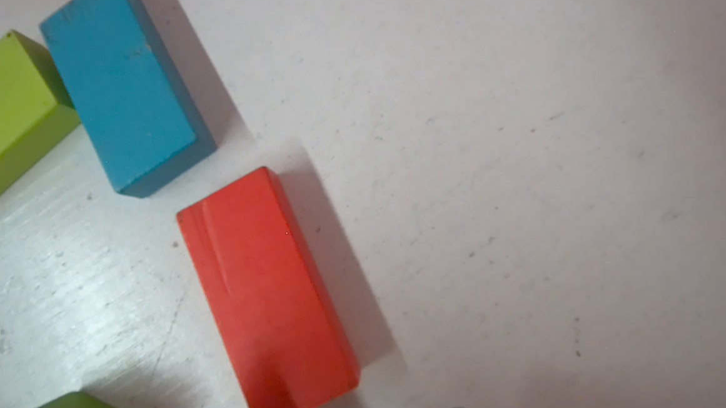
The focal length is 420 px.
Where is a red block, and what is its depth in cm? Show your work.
Location: (289, 347)
Edge pixels: (215, 319), (319, 275)
Size in the image = √((319 - 215)² + (319 - 275)²) = 113 px
Actual size ≈ 3.1 cm
Distance = focal length · actual size / size in the image = 420 · 3.1 / 113 = 11.5 cm
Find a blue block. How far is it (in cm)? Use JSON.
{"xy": [117, 72], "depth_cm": 12.7}
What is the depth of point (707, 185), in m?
0.114
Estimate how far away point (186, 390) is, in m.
0.129
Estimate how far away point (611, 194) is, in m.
0.117
